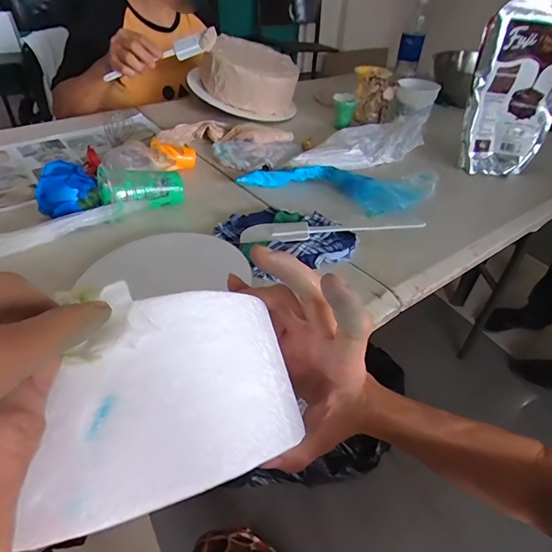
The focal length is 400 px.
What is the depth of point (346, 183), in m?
0.582
